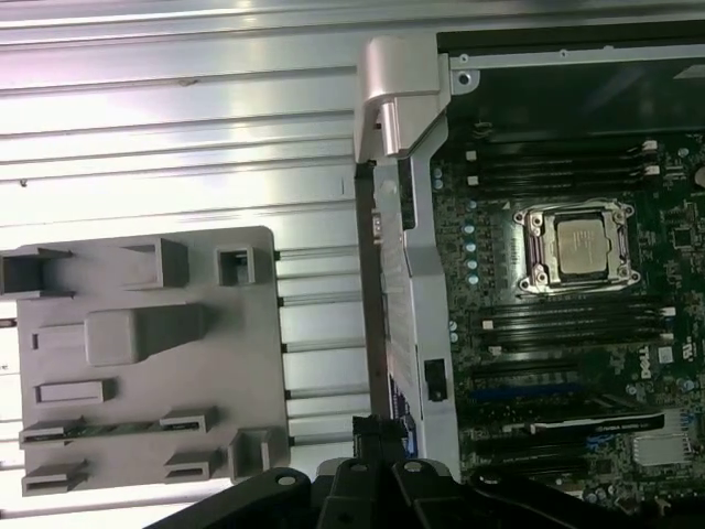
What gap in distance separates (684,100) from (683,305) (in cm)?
16.8

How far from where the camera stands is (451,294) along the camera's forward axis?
0.359 metres

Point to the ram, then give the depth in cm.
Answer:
(105, 428), 35.4 cm

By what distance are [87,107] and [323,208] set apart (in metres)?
0.225

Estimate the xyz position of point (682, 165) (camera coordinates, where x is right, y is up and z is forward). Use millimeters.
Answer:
(282, 89, 367)

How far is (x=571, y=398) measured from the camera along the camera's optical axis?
0.325 metres

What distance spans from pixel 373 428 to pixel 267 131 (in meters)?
0.298

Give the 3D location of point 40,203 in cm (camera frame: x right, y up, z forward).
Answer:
(-26.9, 5.9, 37.3)

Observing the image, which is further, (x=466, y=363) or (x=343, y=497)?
(x=466, y=363)

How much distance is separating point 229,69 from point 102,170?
141mm

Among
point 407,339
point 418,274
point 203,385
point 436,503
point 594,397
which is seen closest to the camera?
point 436,503

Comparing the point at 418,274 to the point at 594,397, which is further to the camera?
the point at 594,397

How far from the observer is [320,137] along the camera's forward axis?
38.0 cm

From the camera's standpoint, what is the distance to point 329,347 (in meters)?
0.373

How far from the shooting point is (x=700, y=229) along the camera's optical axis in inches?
14.37

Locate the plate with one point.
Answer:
(144,376)

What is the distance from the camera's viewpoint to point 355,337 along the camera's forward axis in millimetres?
374

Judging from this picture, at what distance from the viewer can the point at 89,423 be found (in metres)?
0.360

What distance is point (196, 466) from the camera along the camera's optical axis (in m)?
0.337
